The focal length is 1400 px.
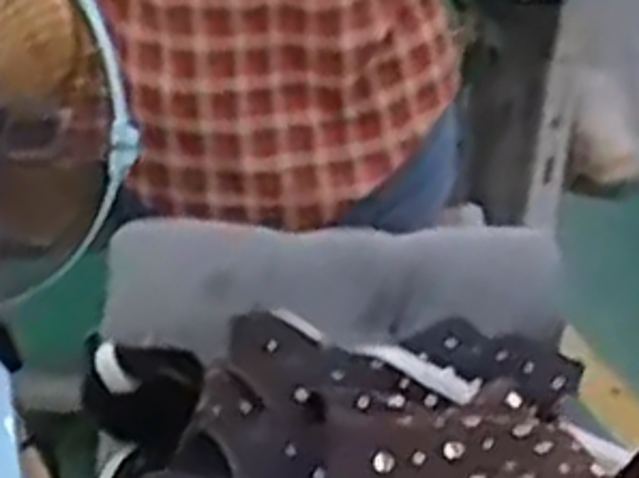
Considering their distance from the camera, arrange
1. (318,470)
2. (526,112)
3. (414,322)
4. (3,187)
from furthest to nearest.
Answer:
1. (526,112)
2. (414,322)
3. (3,187)
4. (318,470)

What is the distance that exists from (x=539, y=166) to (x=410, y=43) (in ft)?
2.454

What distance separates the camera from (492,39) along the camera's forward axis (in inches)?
74.44

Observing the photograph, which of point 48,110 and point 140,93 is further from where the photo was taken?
point 140,93

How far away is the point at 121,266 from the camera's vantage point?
1201 mm

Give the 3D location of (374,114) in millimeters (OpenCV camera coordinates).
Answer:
(50, -114, 1287)

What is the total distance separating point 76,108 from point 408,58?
0.390m

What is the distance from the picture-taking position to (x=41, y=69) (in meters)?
1.004

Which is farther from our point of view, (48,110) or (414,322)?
(414,322)

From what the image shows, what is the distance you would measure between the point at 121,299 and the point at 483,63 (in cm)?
88.1

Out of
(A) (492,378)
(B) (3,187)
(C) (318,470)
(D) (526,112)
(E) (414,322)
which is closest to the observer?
(C) (318,470)

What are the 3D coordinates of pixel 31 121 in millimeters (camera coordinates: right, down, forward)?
(-212, -86, 1022)

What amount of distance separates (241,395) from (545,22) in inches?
43.74

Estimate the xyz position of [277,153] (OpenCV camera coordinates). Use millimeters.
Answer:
(-38, -78, 1279)

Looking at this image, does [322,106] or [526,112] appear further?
[526,112]

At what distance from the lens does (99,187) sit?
1049 mm

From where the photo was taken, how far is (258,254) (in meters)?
1.224

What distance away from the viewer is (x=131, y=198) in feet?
4.250

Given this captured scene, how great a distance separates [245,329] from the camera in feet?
3.287

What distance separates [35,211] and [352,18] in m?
0.355

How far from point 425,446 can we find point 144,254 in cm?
43.3

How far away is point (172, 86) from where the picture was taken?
123.2 centimetres

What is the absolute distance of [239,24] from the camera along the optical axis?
48.23 inches
